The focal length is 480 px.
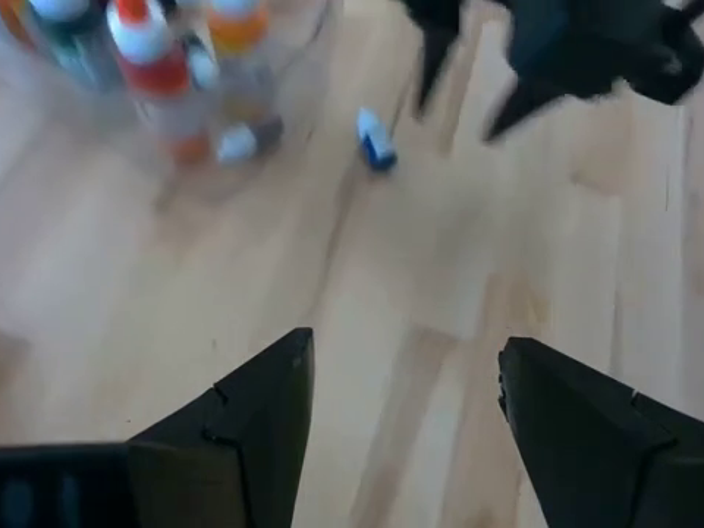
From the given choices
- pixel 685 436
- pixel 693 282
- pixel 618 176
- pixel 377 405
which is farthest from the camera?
pixel 618 176

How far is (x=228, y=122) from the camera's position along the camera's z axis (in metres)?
0.339

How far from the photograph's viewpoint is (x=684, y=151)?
0.369m

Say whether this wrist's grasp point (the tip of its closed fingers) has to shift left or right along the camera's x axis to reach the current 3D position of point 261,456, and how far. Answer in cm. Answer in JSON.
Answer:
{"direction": "left", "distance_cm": 2.7}

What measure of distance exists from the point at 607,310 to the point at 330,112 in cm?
23.9

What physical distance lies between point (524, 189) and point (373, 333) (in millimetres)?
156

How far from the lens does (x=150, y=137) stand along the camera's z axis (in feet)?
1.088

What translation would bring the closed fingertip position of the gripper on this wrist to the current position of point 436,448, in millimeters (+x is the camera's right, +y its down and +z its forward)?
(33, 83, 155)

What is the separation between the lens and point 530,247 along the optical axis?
1.053 feet

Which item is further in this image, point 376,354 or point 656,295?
point 656,295

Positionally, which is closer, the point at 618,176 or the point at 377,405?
the point at 377,405

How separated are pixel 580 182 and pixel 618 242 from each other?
0.053m

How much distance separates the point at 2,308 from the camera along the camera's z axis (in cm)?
27.7

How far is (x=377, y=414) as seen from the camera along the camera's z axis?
0.883ft

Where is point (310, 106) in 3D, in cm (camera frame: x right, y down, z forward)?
(-3.1, -11.7, 35.5)

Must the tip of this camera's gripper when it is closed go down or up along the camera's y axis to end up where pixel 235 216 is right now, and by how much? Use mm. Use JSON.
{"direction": "up", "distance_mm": 51}

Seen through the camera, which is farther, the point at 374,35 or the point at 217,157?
the point at 374,35

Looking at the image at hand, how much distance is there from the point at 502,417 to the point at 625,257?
0.489 feet

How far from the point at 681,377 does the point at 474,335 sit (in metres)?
0.137

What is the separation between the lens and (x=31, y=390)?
26.0 centimetres

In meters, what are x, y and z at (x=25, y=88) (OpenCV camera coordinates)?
(-0.229, -0.123, 0.340)

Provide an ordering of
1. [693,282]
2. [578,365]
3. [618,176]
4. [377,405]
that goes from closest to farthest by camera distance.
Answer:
[578,365] → [377,405] → [693,282] → [618,176]

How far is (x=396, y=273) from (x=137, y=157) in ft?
0.627

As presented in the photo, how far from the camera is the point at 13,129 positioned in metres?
0.325

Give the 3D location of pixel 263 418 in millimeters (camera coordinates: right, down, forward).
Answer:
(-13, 22, 68)

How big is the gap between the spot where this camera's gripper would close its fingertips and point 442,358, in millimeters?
185

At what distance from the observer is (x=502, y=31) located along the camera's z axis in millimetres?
406
